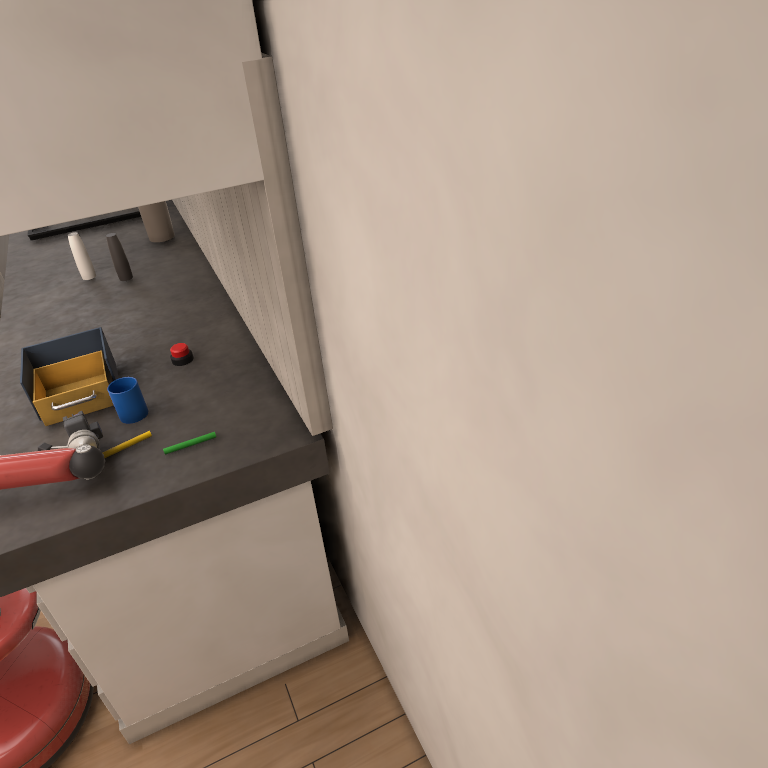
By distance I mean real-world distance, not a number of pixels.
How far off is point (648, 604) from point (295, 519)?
48.23 inches

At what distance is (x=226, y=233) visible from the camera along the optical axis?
69.82 inches

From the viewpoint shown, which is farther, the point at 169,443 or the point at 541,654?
the point at 169,443

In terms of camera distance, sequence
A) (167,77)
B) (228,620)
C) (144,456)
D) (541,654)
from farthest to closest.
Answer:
(228,620) > (144,456) > (167,77) > (541,654)

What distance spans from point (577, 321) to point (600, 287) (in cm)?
4.6

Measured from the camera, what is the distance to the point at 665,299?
1.389 ft

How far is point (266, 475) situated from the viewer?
151.8cm

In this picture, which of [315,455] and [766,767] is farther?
[315,455]

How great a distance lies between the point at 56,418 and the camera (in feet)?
5.445

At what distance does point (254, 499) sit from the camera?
1.541 meters

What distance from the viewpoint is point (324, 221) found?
107.8cm

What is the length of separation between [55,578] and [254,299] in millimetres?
834

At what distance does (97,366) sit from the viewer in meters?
1.819

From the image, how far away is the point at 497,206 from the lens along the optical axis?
575 mm

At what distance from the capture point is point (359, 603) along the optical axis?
2014 millimetres

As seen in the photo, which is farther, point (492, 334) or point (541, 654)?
point (541, 654)

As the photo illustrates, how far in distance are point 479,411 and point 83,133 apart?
0.779m

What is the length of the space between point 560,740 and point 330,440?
0.938 metres

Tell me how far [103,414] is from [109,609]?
51.1 cm

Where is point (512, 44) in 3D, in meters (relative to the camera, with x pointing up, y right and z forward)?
(0.268, 0.101, 0.486)

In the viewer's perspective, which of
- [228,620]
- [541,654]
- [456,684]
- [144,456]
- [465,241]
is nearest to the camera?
[465,241]

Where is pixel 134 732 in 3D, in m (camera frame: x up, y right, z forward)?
(-1.036, -0.742, 1.832)

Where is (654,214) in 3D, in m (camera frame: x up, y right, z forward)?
(0.113, 0.180, 0.409)
